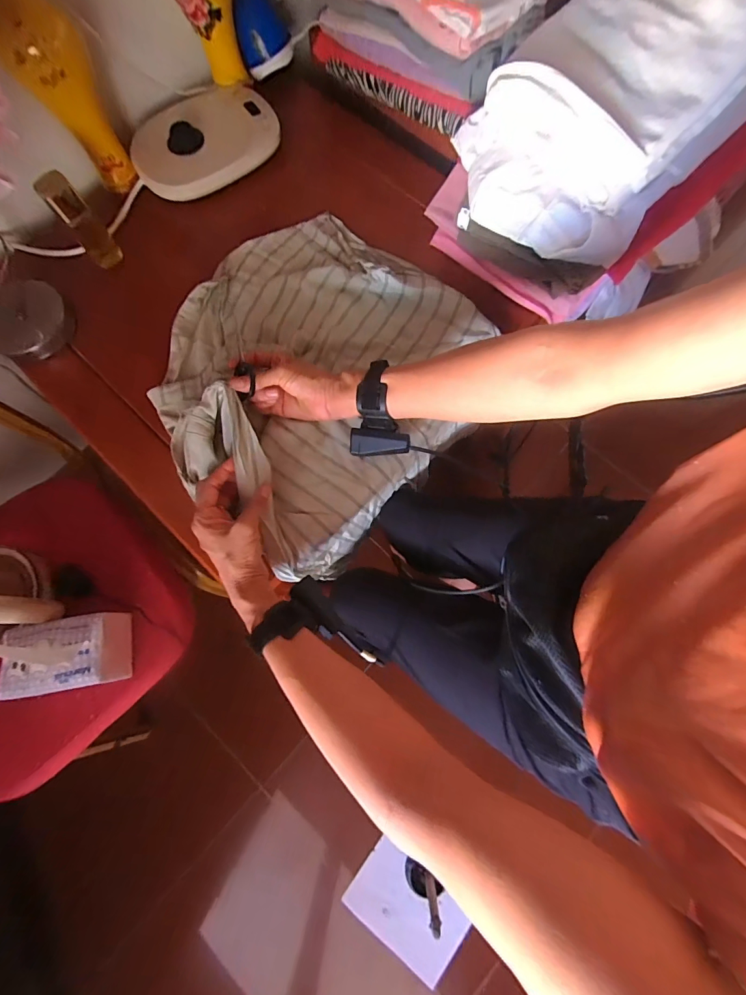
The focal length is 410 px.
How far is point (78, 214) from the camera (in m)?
0.532
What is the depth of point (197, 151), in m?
0.589
